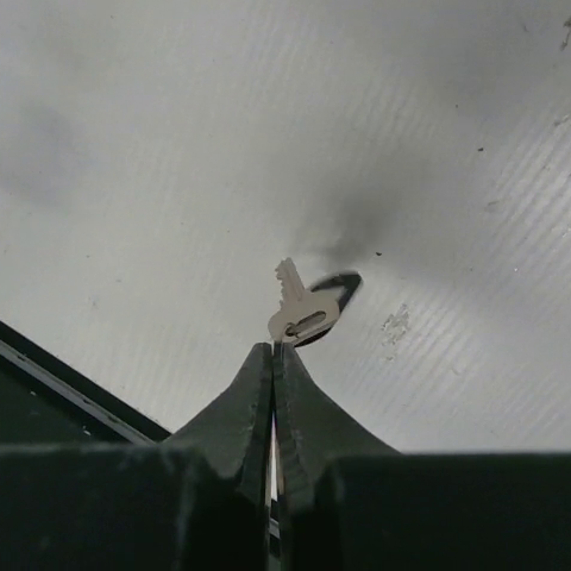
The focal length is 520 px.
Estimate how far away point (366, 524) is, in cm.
3.0
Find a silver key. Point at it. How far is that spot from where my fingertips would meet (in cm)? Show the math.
Where the fingertips would meet: at (273, 351), depth ≈ 14.9 cm
Silver key: at (307, 315), depth ≈ 17.1 cm
Forward = object depth - fingertip depth = 17.1 - 14.9 = 2.2 cm
Right of the fingertips ≈ 1.1 cm
Down from the fingertips ≈ -0.9 cm
Distance = √(forward² + right² + down²) = √(2.2² + 1.1² + (-0.9)²) = 2.6 cm
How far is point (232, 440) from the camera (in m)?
0.08
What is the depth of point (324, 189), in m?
0.20
